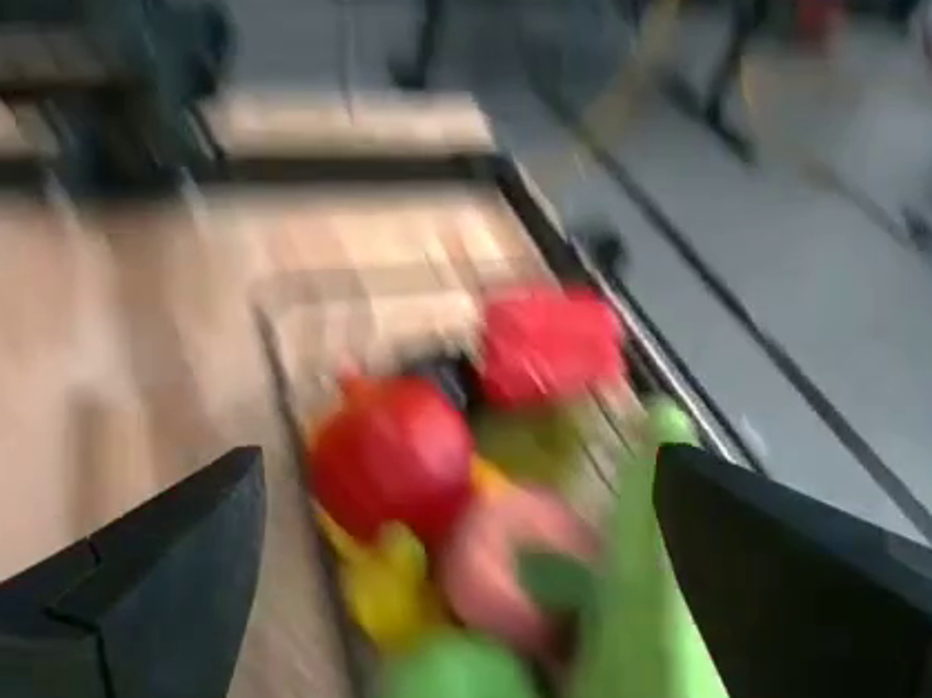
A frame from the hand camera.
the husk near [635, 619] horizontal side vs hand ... right
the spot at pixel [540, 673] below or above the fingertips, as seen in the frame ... below
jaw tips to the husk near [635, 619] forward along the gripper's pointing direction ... 0.102 m
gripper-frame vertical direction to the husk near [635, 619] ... down
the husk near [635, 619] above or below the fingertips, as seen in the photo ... below
